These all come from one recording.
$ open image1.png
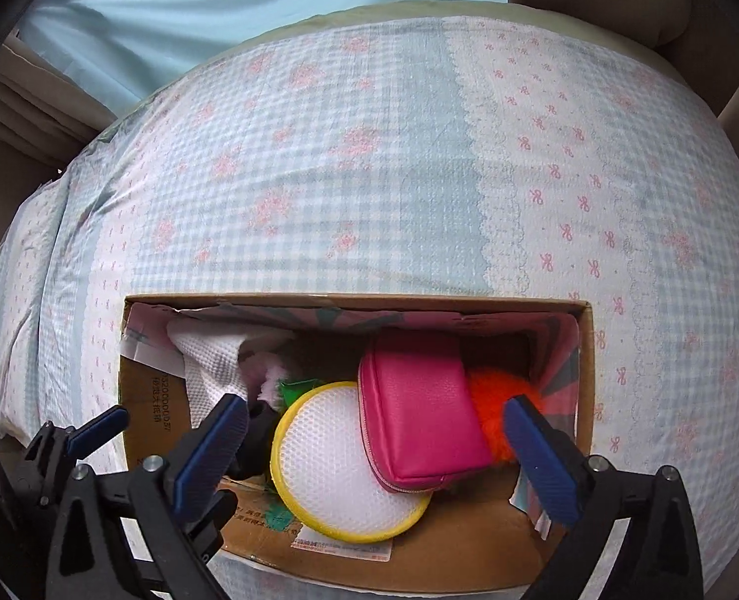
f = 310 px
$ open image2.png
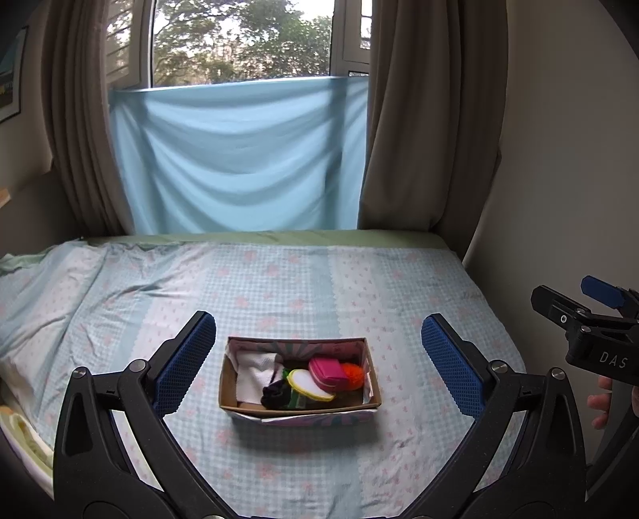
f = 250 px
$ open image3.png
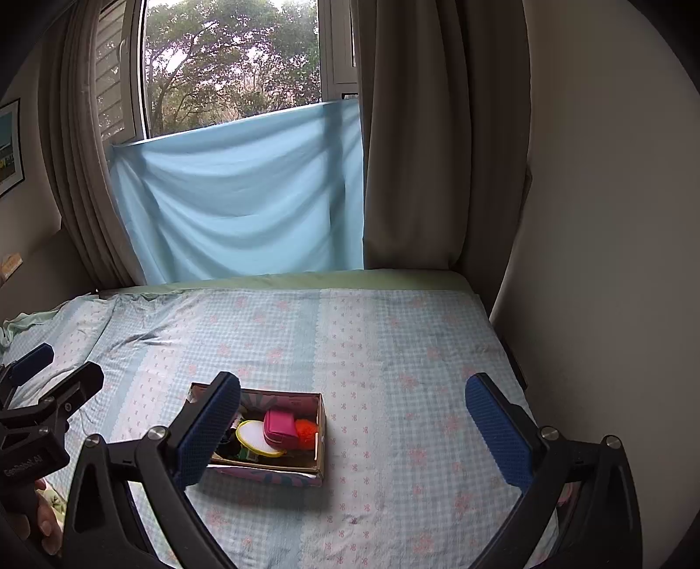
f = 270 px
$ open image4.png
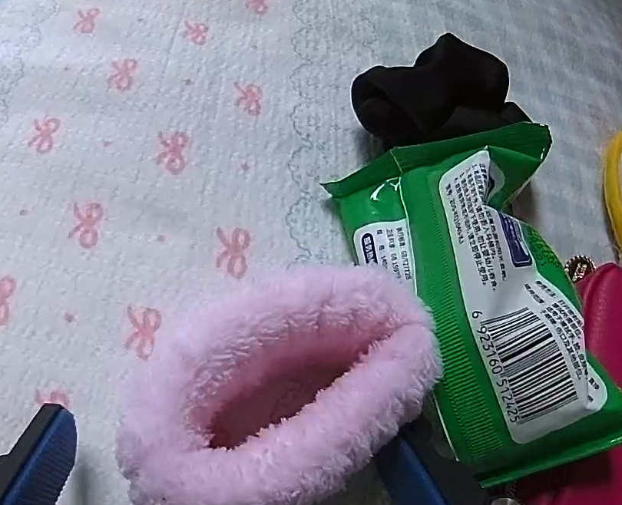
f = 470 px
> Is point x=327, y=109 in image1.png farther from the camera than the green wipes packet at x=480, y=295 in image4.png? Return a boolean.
True
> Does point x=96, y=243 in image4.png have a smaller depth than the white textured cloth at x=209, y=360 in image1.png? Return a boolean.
True
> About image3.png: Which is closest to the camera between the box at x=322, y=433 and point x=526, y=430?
Point x=526, y=430
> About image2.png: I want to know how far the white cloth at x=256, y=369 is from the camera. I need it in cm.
Approximately 49.1 cm
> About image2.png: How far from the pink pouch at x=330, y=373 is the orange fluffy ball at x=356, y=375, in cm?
Approximately 6.5 cm
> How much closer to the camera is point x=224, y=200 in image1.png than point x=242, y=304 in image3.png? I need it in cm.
57.8 cm
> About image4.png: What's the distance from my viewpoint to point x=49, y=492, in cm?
Approximately 8.3 cm
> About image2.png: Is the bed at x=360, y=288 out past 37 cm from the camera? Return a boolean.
True
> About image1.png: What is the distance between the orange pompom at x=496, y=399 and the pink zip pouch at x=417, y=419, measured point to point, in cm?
Approximately 5.2 cm
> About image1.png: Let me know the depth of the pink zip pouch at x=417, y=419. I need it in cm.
Approximately 15.2 cm
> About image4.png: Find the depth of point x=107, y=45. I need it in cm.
Approximately 16.6 cm
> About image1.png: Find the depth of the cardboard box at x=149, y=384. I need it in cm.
Approximately 20.1 cm
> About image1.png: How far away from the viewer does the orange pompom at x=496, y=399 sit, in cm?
Approximately 16.3 cm
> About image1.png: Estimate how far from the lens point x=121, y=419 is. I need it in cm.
Approximately 14.4 cm
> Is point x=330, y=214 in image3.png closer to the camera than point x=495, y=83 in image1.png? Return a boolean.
False
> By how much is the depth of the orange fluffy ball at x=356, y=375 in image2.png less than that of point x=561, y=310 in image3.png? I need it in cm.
11.2 cm
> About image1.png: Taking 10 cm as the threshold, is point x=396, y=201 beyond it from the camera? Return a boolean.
True
